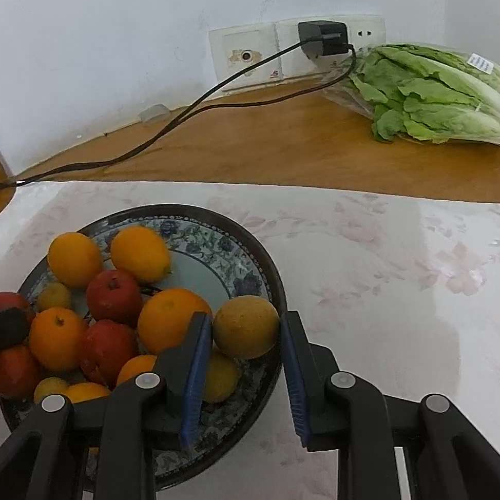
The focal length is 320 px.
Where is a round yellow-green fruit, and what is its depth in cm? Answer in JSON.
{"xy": [245, 329], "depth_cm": 11.2}
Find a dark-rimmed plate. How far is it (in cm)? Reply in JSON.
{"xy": [191, 212], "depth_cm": 20.0}
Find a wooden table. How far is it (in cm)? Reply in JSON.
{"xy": [298, 147], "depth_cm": 28.0}
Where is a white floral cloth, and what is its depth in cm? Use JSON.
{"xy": [426, 305], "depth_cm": 14.8}
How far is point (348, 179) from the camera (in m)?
0.238
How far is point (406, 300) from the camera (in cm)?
15.3
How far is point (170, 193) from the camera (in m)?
0.253
